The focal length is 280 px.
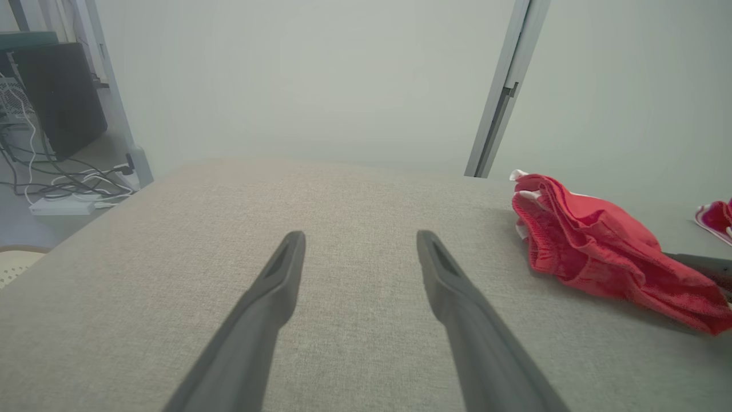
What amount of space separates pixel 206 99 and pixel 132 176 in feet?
2.298

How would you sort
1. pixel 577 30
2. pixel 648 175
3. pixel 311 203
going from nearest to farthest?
pixel 311 203
pixel 577 30
pixel 648 175

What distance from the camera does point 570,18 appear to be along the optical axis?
23.08 inches

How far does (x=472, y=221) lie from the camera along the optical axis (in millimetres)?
338

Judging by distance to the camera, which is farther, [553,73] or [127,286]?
[553,73]

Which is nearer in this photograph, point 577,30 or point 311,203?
point 311,203

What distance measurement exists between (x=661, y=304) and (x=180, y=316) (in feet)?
1.238

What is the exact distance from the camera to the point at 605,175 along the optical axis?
77.6cm

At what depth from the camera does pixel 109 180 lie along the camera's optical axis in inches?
42.84

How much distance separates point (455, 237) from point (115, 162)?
1.519 metres

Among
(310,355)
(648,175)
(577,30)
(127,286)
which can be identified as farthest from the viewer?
(648,175)

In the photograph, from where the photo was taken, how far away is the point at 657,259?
0.669 ft

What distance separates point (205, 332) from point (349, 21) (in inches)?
26.05

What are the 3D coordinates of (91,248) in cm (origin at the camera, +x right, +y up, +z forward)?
(-27.1, -2.7, 26.4)

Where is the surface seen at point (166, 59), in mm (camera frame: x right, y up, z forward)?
(-483, 386, 651)

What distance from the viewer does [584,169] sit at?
0.770 metres

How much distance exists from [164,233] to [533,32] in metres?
0.792

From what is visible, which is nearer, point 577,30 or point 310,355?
point 310,355

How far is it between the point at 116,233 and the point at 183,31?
1.902 feet

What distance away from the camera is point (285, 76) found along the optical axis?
2.198 ft

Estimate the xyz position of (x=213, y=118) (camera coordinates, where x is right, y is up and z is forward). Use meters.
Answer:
(-0.405, 0.269, 0.731)

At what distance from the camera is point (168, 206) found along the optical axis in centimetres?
32.6

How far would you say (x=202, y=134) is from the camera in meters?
0.757
